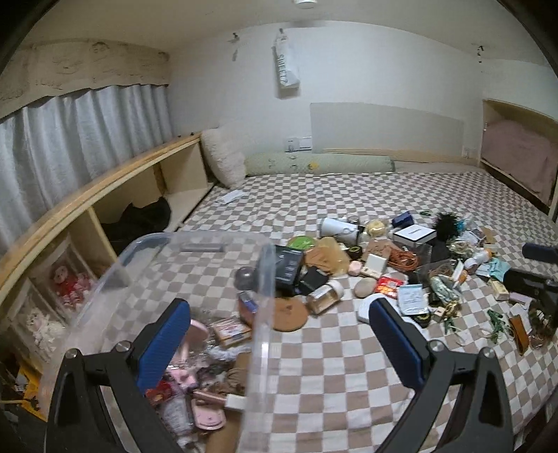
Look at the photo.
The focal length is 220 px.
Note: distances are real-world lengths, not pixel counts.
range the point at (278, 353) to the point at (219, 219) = 582 mm
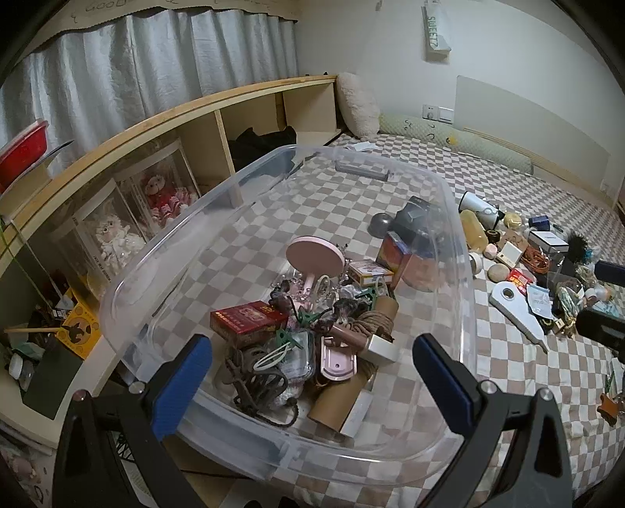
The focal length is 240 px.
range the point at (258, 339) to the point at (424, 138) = 1188 mm
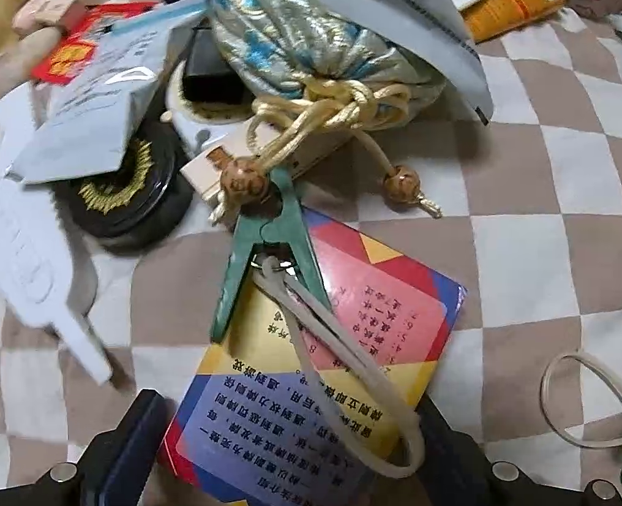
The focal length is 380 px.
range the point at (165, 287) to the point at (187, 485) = 69 mm
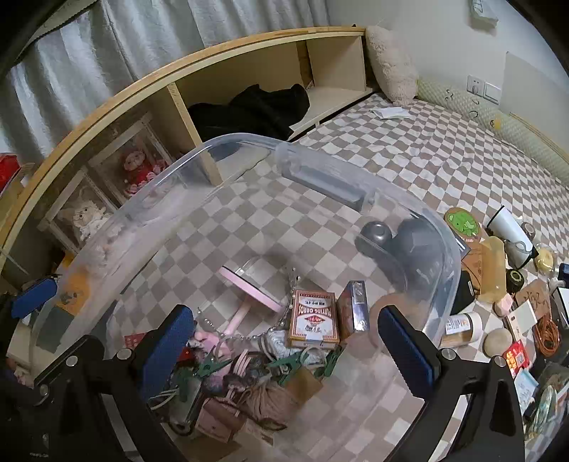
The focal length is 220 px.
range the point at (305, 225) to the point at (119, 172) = 432 mm
